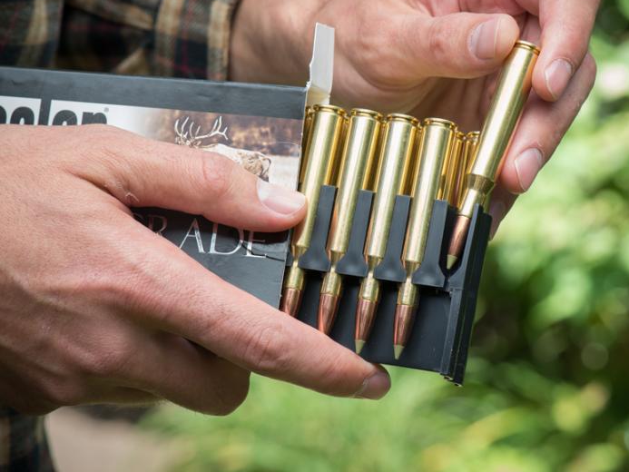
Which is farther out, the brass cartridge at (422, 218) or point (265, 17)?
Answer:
The farther one is point (265, 17).
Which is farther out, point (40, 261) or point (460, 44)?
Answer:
The farther one is point (460, 44).
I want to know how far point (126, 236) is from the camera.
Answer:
Around 38.6 centimeters.
